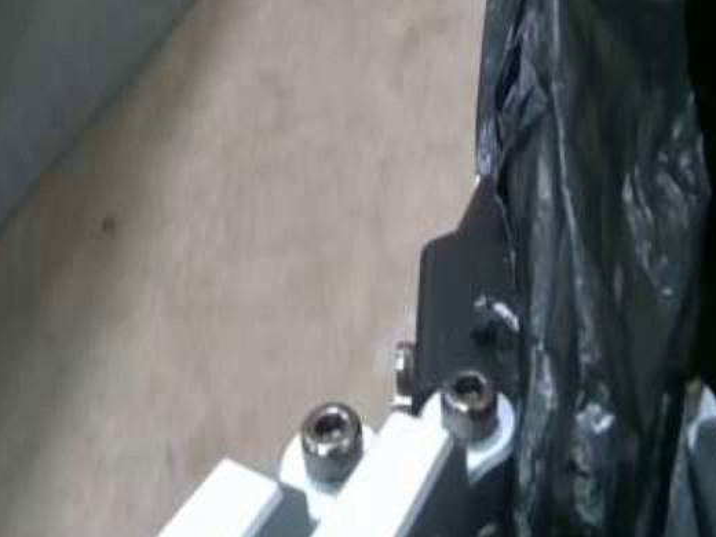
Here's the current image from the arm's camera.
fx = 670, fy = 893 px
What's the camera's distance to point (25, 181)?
Approx. 0.781 meters
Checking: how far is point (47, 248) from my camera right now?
Approx. 0.721 meters
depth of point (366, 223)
Approx. 0.603 meters
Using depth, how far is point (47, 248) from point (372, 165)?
Approx. 0.342 meters
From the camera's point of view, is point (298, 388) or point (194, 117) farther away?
Point (194, 117)
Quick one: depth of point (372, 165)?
Approx. 0.639 meters
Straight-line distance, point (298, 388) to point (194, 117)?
Approx. 0.334 meters
